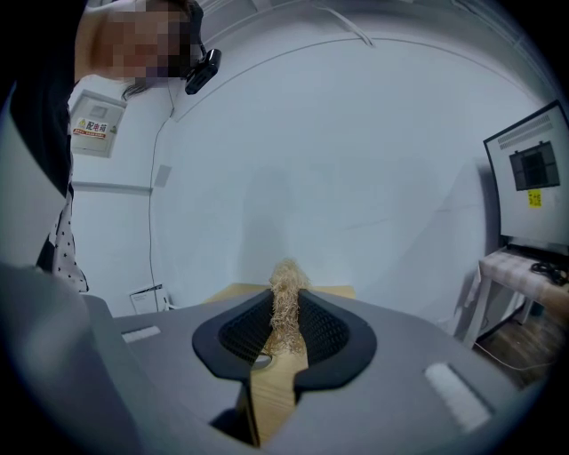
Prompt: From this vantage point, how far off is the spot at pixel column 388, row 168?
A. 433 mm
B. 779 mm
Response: A.

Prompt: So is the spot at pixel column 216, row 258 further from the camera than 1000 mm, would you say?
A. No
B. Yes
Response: A.

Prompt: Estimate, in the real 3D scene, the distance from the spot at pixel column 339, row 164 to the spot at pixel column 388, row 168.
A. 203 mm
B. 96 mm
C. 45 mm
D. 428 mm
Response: A.

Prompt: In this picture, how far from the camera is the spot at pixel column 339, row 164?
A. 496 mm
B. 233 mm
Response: A.

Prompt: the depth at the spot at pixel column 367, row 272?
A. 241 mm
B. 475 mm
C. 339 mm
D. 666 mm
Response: B.

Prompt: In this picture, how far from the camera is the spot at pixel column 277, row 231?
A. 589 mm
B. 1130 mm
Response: A.

